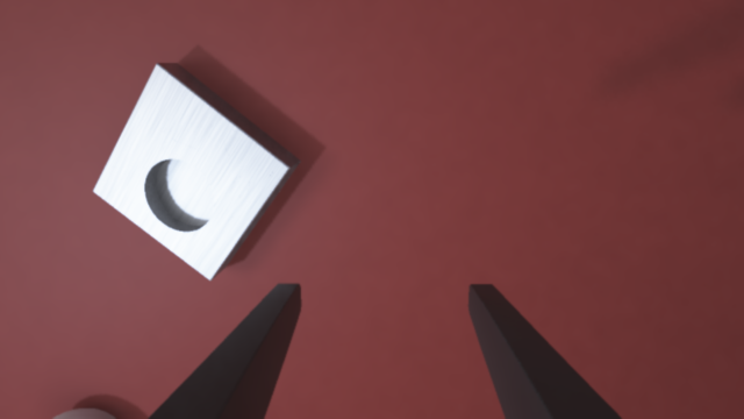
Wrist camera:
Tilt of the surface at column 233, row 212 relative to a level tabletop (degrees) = 0
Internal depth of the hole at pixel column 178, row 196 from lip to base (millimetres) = 9
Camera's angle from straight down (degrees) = 21
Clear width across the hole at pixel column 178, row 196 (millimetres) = 37
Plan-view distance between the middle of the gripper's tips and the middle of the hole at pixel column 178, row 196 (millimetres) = 112
